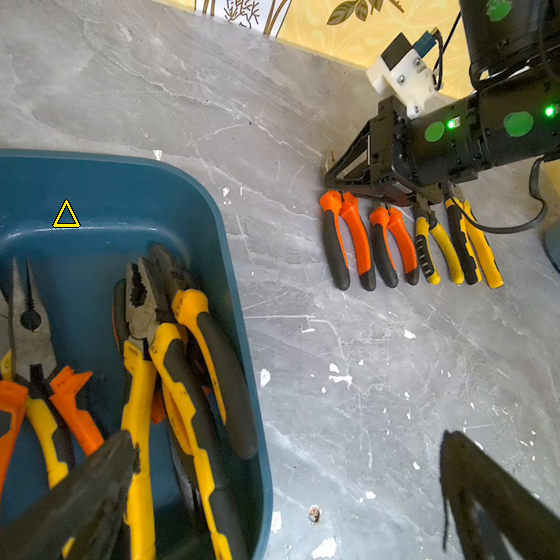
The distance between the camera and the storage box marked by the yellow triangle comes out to 225 millimetres.
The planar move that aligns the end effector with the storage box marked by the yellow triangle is 157 millimetres to the left and 20 millimetres up.
